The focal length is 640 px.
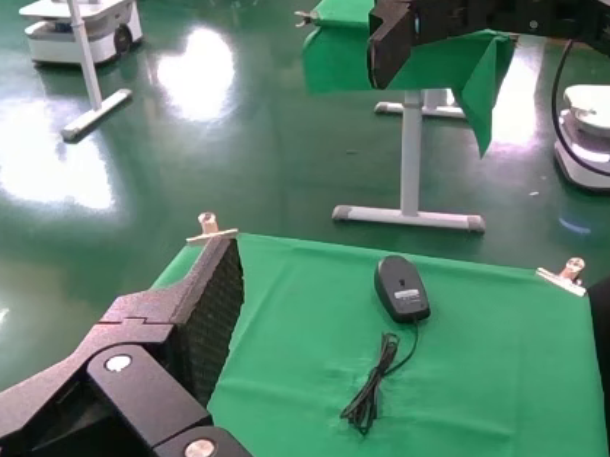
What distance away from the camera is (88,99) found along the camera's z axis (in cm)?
385.2

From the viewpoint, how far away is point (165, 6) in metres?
5.233

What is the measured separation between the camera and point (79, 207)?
287.7 centimetres

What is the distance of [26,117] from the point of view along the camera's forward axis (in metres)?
3.657

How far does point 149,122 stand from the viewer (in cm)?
352.9

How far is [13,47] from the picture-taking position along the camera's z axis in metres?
4.612

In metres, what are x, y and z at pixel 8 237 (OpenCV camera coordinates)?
(-1.151, 0.037, 2.710)

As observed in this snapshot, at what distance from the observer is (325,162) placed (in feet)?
10.129

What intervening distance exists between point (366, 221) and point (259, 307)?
5.712 feet

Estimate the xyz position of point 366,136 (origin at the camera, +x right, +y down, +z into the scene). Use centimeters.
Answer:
(32.9, -48.3, 330.0)

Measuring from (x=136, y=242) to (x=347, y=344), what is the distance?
201.6 centimetres

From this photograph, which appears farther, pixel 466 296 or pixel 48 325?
pixel 48 325

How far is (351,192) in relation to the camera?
2.841m

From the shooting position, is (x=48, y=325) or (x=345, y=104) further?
(x=345, y=104)

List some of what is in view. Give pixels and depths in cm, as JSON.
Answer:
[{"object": "mouse", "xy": [402, 288], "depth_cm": 78.7}]

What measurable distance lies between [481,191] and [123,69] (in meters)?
2.535

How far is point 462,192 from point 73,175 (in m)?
1.775

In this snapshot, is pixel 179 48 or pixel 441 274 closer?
pixel 441 274
